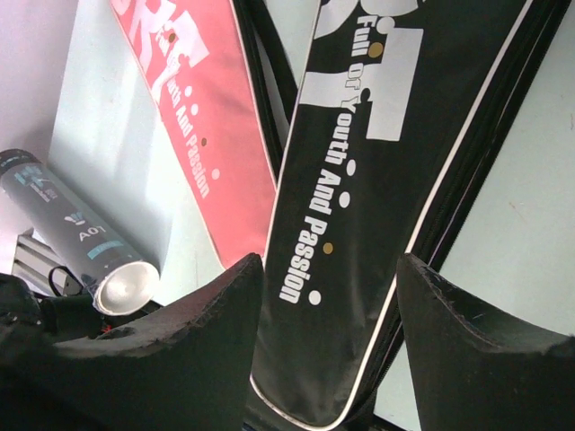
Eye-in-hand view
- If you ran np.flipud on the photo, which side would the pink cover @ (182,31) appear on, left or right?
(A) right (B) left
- B
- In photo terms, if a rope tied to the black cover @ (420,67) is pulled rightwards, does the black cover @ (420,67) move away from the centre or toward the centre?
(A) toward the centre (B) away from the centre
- B
